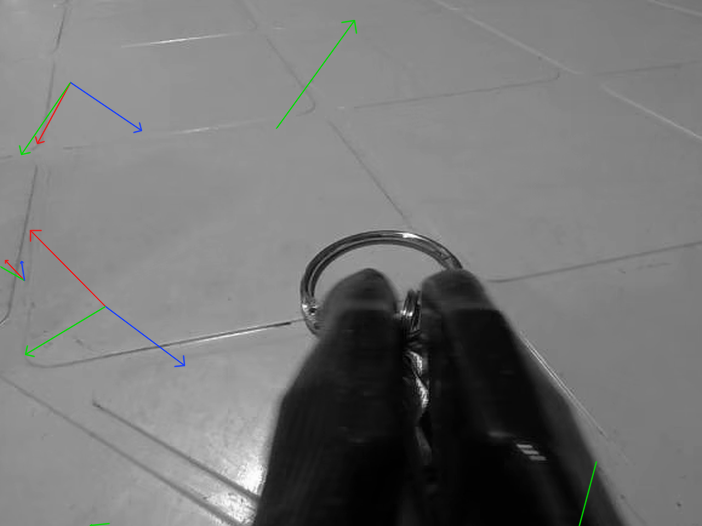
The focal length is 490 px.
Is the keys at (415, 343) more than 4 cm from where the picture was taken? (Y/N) Y
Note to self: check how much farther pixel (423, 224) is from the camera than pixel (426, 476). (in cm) Looks like 6.2 cm.
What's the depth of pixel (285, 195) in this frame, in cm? The depth is 16.6 cm.
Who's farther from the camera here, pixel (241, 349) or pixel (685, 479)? Pixel (241, 349) sits farther back.
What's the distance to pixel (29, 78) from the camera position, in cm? The camera is 26.7 cm from pixel (29, 78).
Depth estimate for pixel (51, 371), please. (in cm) It's about 11.9 cm away.
